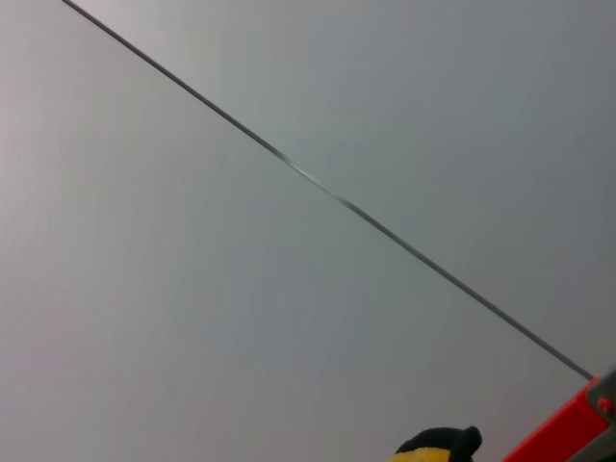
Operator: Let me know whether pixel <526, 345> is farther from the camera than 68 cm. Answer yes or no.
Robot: No
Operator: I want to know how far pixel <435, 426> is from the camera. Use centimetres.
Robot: 45.8 cm
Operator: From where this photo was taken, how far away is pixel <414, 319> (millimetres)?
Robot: 476 mm
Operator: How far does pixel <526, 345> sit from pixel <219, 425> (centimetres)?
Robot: 25.5 cm
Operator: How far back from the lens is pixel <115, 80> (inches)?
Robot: 23.3 in
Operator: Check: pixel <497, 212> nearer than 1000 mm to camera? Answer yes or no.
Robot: Yes
